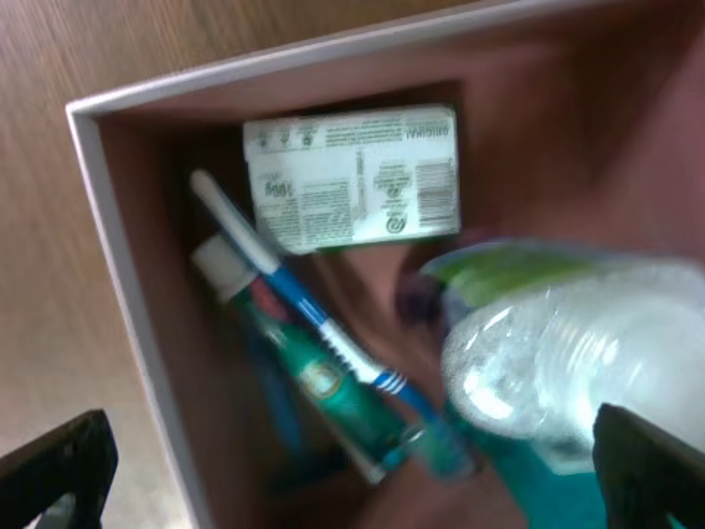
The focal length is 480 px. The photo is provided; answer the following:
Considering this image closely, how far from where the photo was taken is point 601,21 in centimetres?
16.7

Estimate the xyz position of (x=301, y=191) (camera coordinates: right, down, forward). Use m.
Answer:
(-0.021, -0.030, 0.199)

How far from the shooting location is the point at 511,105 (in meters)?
0.225

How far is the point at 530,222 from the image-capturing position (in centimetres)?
23.3

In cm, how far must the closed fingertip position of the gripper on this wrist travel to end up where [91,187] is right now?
9.8

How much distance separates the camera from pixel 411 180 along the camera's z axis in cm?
20.1

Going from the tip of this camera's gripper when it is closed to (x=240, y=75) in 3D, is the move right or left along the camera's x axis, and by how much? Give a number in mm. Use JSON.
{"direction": "left", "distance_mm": 30}

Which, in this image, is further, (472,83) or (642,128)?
(472,83)

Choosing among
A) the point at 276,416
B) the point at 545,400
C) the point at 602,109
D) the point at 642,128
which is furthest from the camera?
the point at 276,416

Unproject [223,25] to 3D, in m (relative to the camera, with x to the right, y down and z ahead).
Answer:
(-0.058, -0.108, 0.212)

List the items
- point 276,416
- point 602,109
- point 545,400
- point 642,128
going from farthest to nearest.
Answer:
point 276,416 > point 602,109 > point 642,128 > point 545,400

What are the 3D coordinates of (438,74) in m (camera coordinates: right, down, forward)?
(0.037, -0.083, 0.207)

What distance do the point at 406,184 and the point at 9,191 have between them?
7.19 inches

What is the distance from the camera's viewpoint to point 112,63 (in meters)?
0.211

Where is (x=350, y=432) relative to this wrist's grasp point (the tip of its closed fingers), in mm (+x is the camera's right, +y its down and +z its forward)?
(1, 43, 126)

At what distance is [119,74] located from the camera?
8.36 inches

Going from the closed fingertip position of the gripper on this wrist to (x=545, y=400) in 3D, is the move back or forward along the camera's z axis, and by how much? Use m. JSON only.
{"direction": "forward", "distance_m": 0.025}

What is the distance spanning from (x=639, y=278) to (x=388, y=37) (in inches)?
3.78

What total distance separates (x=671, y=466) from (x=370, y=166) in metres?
0.150

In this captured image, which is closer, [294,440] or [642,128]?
[642,128]

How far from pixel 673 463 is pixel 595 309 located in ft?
0.170

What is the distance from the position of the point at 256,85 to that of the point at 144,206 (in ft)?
0.187

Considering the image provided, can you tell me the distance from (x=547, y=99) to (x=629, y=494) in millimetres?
189

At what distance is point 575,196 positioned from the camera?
0.233 m

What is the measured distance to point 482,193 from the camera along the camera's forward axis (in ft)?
0.756

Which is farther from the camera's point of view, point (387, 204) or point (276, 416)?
point (276, 416)

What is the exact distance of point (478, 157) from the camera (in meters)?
0.228
